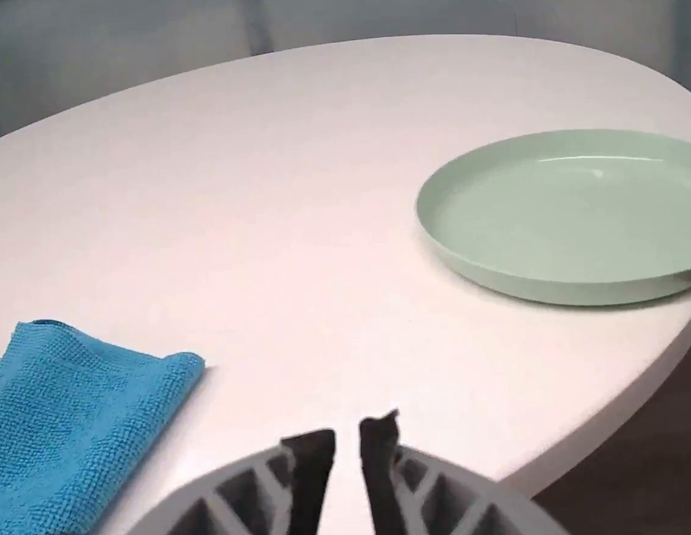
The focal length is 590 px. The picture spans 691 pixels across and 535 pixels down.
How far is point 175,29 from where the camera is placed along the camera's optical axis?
1.017m

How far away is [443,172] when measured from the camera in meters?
0.379

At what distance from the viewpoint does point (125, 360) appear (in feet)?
0.951

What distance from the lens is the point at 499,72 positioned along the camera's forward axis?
616mm

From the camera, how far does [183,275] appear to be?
368mm

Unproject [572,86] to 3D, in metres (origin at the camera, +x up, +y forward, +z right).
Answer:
(0.170, 0.539, 0.212)

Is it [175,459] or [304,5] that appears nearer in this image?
[175,459]

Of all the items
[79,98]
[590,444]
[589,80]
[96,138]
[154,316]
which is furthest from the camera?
[79,98]

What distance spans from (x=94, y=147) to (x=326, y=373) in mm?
514

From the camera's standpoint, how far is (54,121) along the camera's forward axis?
0.823m

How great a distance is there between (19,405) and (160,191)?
272 mm

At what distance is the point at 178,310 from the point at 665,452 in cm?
99.9

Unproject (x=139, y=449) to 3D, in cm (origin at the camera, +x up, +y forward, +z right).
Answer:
(-7.4, 23.4, -8.4)

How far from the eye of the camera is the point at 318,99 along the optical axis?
0.652 m

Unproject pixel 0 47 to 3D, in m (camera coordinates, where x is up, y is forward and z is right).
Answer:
(0.411, 1.029, -0.639)

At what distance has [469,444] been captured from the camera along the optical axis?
21.6 cm

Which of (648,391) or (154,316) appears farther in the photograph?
(154,316)

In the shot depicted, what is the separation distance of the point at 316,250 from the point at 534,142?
0.169 m

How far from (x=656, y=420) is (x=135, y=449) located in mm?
1098

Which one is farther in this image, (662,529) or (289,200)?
(662,529)

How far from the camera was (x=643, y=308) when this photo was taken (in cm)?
26.1

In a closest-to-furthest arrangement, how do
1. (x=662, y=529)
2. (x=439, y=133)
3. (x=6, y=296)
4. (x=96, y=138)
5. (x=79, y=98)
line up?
(x=6, y=296), (x=439, y=133), (x=96, y=138), (x=662, y=529), (x=79, y=98)

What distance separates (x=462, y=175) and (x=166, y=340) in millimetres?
214
